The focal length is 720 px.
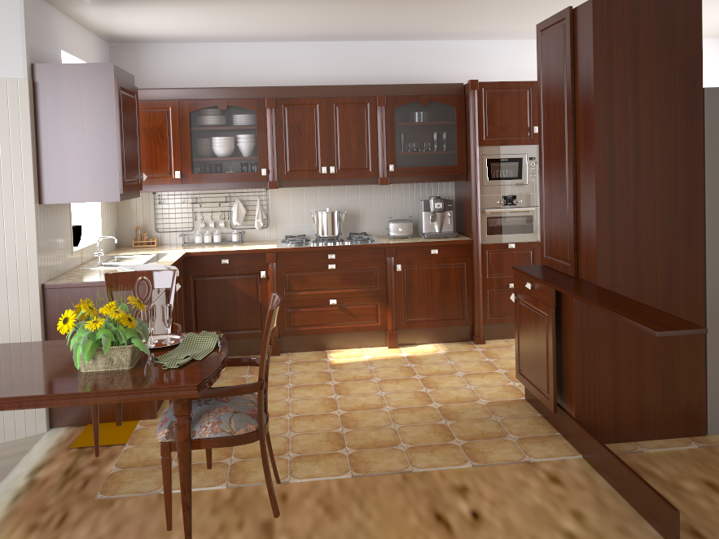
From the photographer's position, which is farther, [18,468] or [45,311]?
[45,311]

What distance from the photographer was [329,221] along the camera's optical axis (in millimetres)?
5643

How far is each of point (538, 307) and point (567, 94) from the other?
1128mm

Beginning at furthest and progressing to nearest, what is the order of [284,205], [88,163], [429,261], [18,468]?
1. [284,205]
2. [429,261]
3. [88,163]
4. [18,468]

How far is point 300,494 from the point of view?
3.27 meters

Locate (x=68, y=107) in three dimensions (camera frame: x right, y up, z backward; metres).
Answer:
(-1.62, 0.91, -3.99)

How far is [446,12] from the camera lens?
4.78 m

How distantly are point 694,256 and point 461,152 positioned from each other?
2380 millimetres

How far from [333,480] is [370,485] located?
0.59 ft

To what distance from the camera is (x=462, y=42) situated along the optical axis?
5.93 meters

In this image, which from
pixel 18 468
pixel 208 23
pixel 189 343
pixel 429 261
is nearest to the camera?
pixel 189 343

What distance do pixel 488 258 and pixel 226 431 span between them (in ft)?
11.4

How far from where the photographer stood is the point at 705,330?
2.59 meters

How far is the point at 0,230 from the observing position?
3.89 metres

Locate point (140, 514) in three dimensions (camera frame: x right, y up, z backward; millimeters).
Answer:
(-915, -1016, -3162)

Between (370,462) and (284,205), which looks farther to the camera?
(284,205)

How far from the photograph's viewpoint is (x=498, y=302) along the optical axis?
5679 mm

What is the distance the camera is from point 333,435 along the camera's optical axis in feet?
12.8

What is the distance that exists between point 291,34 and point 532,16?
72.3 inches

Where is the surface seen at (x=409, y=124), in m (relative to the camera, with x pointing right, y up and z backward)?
(0.39, 1.13, -5.53)

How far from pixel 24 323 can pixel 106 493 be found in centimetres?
120

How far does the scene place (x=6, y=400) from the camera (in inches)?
89.4

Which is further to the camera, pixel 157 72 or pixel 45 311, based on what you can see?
pixel 157 72
